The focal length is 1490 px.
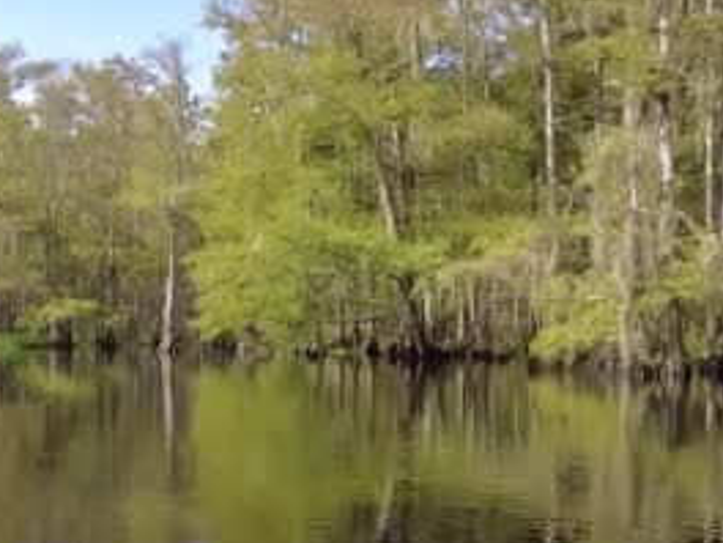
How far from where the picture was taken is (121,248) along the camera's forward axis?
66.4 meters

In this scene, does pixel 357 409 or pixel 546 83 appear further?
pixel 546 83

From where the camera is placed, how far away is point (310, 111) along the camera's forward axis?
44423 millimetres

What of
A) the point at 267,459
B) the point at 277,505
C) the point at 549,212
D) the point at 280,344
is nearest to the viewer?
the point at 277,505

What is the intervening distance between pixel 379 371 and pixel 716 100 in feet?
37.5

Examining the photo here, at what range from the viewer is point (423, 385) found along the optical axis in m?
30.9

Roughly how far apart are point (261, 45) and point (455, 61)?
674 centimetres

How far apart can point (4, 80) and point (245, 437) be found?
174 ft

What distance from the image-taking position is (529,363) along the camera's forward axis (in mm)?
41226

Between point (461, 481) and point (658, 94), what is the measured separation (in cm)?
1944

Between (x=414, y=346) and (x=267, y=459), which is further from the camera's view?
(x=414, y=346)

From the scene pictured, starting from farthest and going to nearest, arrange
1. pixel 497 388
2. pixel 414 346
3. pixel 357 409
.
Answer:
pixel 414 346 → pixel 497 388 → pixel 357 409

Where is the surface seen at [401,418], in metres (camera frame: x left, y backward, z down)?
(-0.56, -21.06, 2.07)

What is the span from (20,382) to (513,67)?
59.8ft

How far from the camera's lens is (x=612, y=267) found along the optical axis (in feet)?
99.3

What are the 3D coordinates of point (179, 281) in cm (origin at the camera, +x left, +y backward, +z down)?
(778, -6402, 42)

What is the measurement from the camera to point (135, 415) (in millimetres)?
21841

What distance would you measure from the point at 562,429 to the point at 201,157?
41.3 m

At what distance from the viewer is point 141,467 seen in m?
14.3

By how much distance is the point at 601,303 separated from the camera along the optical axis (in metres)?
30.8

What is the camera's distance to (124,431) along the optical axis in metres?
18.6

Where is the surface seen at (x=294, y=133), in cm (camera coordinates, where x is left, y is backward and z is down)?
(202, -4531, -415)

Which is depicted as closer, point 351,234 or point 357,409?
point 357,409
